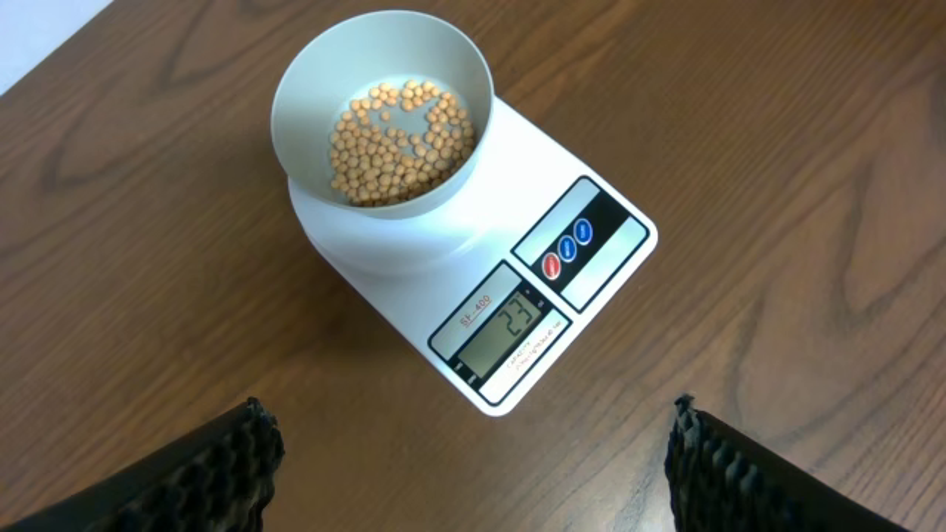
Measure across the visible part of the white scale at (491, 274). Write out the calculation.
True span ≈ 15.1 cm
Opposite edges: (383, 315), (546, 135)
Span in pixels = √((546 − 383)² + (315 − 135)²) = 243 px
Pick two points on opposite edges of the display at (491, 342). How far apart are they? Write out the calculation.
True span ≈ 5.2 cm
Opposite edges: (468, 367), (530, 302)
Span in pixels = √((530 − 468)² + (367 − 302)²) = 90 px
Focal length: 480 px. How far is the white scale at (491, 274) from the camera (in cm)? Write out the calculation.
Depth = focal length × true span ÷ span in pixels = 480 × 15.1 ÷ 243 = 29.8 cm
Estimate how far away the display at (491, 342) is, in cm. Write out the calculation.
Depth = focal length × true span ÷ span in pixels = 480 × 5.2 ÷ 90 = 27.7 cm
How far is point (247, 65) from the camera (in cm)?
37.0
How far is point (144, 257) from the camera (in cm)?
33.6
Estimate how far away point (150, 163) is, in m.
0.356
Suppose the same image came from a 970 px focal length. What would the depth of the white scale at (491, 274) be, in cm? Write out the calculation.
Depth = focal length × true span ÷ span in pixels = 970 × 15.1 ÷ 243 = 60.3 cm
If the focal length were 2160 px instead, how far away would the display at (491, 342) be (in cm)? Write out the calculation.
Depth = focal length × true span ÷ span in pixels = 2160 × 5.2 ÷ 90 = 124.8 cm
